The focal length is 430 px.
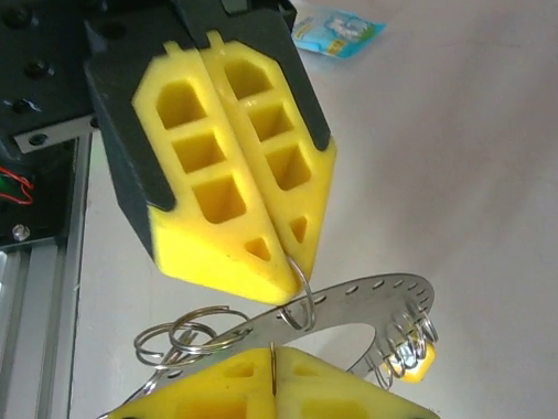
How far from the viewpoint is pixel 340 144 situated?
1.346 ft

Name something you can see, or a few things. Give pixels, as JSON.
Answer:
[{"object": "yellow key", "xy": [410, 363]}, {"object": "keyring", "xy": [406, 334]}]

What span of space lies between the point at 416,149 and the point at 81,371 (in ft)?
1.08

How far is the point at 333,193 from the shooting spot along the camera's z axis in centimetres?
37.5

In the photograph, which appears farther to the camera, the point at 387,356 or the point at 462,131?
the point at 462,131

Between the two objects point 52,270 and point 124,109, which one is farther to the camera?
point 52,270

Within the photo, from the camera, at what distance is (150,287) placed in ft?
1.07

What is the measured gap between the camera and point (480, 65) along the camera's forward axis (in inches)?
18.75

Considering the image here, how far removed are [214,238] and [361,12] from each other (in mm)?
535

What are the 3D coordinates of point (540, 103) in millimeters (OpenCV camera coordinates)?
(261, -106, 436)

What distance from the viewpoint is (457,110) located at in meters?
0.43

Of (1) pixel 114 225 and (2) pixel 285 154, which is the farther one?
(1) pixel 114 225

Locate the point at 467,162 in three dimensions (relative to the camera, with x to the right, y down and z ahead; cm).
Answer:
(16.8, -4.2, 39.0)

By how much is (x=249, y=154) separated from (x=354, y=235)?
0.26m

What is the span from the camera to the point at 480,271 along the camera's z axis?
12.76 inches

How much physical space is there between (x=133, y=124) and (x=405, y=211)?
300 mm

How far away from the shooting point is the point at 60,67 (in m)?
0.11

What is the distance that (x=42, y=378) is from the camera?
0.941ft
